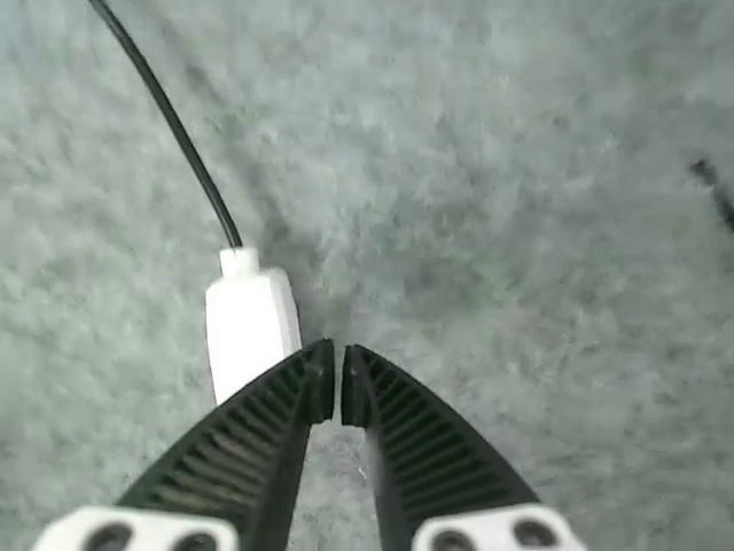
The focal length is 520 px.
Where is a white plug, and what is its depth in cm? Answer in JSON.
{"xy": [254, 332], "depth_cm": 14.2}
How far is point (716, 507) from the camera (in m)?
0.169
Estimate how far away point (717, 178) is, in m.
0.154
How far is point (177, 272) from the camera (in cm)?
15.8
